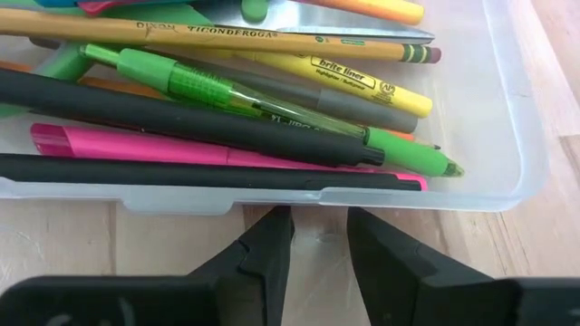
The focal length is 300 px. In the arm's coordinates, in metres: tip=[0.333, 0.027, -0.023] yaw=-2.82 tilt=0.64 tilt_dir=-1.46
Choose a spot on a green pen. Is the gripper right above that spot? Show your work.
Green pen: pixel (271, 103)
Going straight down, the gripper lands at: (316, 216)
Error right in the picture ≈ -0.019 m
Error up in the picture ≈ 0.038 m
Picture right, in the arm's axes = (cos(yaw), sin(yaw)) = (cos(-2.82), sin(-2.82)) = (-0.949, -0.316)
Picture up, in the arm's axes = (-sin(yaw), cos(yaw)) = (0.316, -0.949)
Move = error right * picture right + error up * picture up = -0.019 * (-0.949, -0.316) + 0.038 * (0.316, -0.949) = (0.030, -0.030) m
New position = tip + move = (0.333, 0.027) + (0.030, -0.030) = (0.363, -0.003) m
Length of the move = sqrt(0.030^2 + (-0.030)^2) = 0.042 m
Lined up (within 0.02 m)? 0.042 >= 0.02, so no
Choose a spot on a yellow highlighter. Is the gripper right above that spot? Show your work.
Yellow highlighter: pixel (352, 81)
Going straight down, the gripper lands at: (316, 216)
Error right in the picture ≈ 0.014 m
Error up in the picture ≈ 0.053 m
Picture right, in the arm's axes = (cos(yaw), sin(yaw)) = (cos(-2.82), sin(-2.82)) = (-0.949, -0.316)
Picture up, in the arm's axes = (-sin(yaw), cos(yaw)) = (0.316, -0.949)
Move = error right * picture right + error up * picture up = 0.014 * (-0.949, -0.316) + 0.053 * (0.316, -0.949) = (0.003, -0.055) m
New position = tip + move = (0.333, 0.027) + (0.003, -0.055) = (0.336, -0.028) m
Length of the move = sqrt(0.003^2 + (-0.055)^2) = 0.055 m
Lined up (within 0.02 m)? 0.055 >= 0.02, so no
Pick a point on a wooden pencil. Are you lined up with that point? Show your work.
Wooden pencil: pixel (227, 36)
Going straight down, the gripper lands at: (316, 216)
Error right in the picture ≈ -0.036 m
Error up in the picture ≈ 0.063 m
Picture right, in the arm's axes = (cos(yaw), sin(yaw)) = (cos(-2.82), sin(-2.82)) = (-0.949, -0.316)
Picture up, in the arm's axes = (-sin(yaw), cos(yaw)) = (0.316, -0.949)
Move = error right * picture right + error up * picture up = -0.036 * (-0.949, -0.316) + 0.063 * (0.316, -0.949) = (0.054, -0.048) m
New position = tip + move = (0.333, 0.027) + (0.054, -0.048) = (0.387, -0.021) m
Length of the move = sqrt(0.054^2 + (-0.048)^2) = 0.072 m
Lined up (within 0.02 m)? 0.072 >= 0.02, so no
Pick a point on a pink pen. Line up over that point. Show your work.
Pink pen: pixel (181, 148)
Going straight down, the gripper lands at: (316, 216)
Error right in the picture ≈ -0.049 m
Error up in the picture ≈ 0.021 m
Picture right, in the arm's axes = (cos(yaw), sin(yaw)) = (cos(-2.82), sin(-2.82)) = (-0.949, -0.316)
Picture up, in the arm's axes = (-sin(yaw), cos(yaw)) = (0.316, -0.949)
Move = error right * picture right + error up * picture up = -0.049 * (-0.949, -0.316) + 0.021 * (0.316, -0.949) = (0.053, -0.004) m
New position = tip + move = (0.333, 0.027) + (0.053, -0.004) = (0.386, 0.023) m
Length of the move = sqrt(0.053^2 + (-0.004)^2) = 0.053 m
Lined up before moving (within 0.02 m)? 0.053 >= 0.02, so no
